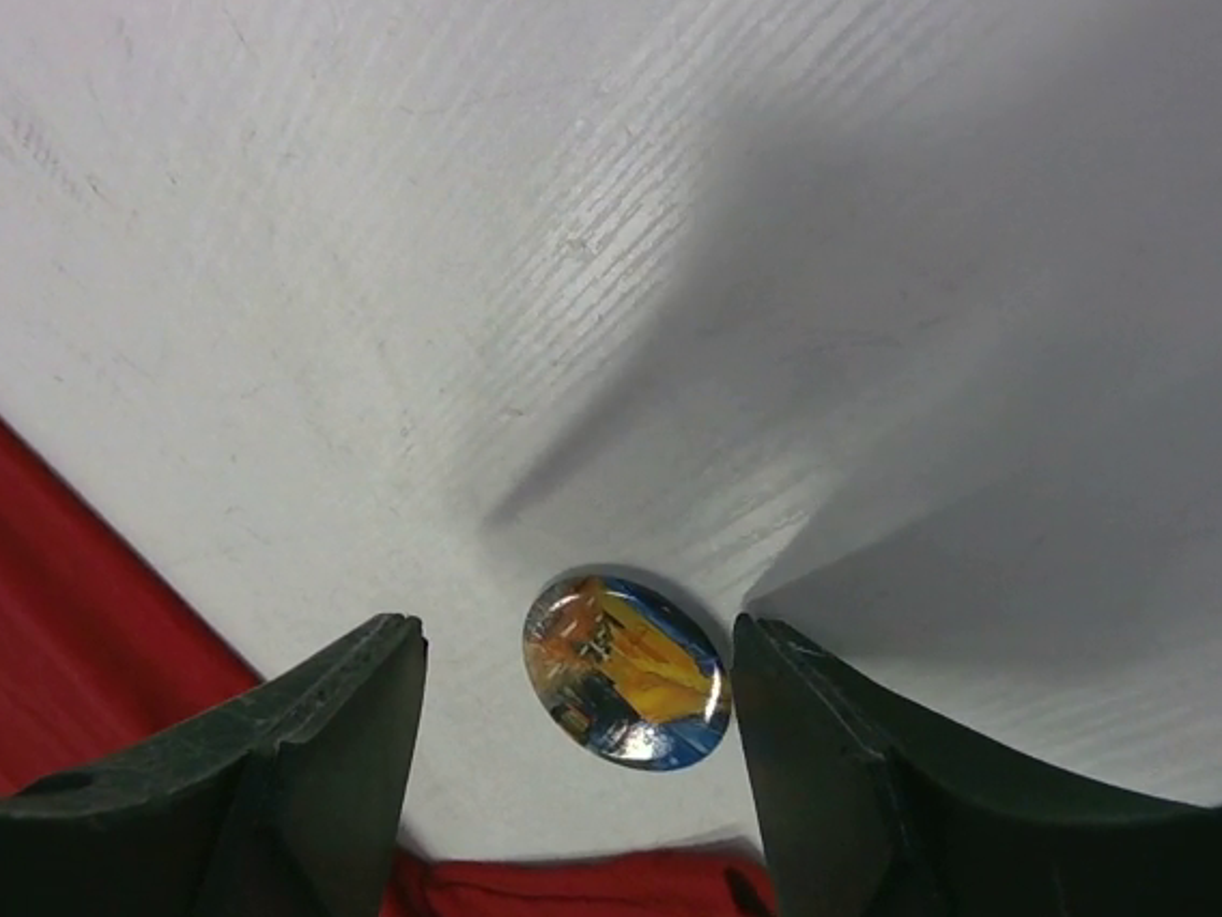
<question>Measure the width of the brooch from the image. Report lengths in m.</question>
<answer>0.044 m</answer>
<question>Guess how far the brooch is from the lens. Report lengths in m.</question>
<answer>0.160 m</answer>
